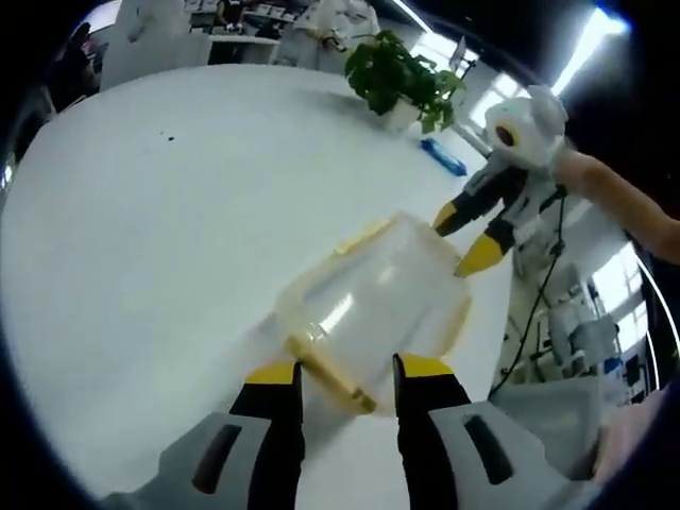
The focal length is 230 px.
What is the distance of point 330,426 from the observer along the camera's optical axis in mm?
145

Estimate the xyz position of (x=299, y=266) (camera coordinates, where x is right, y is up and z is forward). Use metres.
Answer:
(-0.048, -0.010, 0.221)

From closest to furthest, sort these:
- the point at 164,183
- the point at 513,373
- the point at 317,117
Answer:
the point at 164,183, the point at 317,117, the point at 513,373

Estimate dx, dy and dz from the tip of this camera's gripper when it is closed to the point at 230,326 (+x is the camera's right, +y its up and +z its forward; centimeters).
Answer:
(-9.3, -0.7, 3.5)

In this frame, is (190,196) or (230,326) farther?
(190,196)

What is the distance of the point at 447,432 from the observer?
4.2 centimetres

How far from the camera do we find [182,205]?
195 mm

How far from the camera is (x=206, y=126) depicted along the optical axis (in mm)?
284

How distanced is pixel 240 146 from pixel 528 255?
3486mm

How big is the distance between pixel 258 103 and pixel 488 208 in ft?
1.64

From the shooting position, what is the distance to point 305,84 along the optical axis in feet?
2.07

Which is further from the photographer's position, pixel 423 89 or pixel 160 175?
pixel 423 89

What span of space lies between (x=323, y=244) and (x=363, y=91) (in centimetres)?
56.1

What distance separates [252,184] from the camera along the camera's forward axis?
255 mm

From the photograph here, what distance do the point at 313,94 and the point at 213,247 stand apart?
2.114 feet

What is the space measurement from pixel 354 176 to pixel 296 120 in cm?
20.1

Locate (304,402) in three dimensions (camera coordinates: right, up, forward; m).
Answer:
(-0.034, -0.117, 0.150)

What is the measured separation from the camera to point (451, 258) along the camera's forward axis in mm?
214

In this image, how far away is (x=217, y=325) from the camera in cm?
15.5

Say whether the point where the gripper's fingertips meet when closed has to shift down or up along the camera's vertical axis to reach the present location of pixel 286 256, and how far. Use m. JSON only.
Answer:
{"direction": "up", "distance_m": 0.050}

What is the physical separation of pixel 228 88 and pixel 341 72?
92.2 cm

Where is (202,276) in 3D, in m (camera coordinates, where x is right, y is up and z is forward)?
(-0.128, -0.019, 0.170)

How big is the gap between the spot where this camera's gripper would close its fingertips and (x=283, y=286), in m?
0.10

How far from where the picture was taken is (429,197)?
17.45 inches

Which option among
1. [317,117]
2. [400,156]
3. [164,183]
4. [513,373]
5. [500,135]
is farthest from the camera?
[513,373]

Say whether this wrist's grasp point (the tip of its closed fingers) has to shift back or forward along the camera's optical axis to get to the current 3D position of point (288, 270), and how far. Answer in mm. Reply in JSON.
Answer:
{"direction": "forward", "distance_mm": 89}
